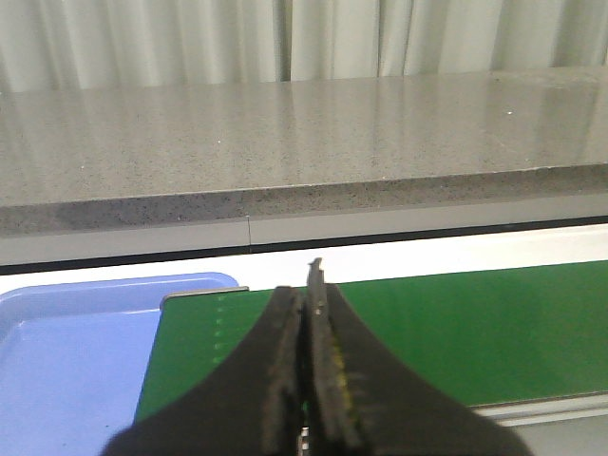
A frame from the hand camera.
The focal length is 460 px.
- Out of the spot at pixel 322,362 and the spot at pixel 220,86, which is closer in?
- The spot at pixel 322,362.
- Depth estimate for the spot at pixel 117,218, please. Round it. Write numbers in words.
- Fifty-eight centimetres.
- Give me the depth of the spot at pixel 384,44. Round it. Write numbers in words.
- One hundred twenty-one centimetres.
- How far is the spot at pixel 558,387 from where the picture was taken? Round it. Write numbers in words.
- Thirty-three centimetres.
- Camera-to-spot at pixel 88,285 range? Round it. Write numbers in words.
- Fifty-one centimetres.
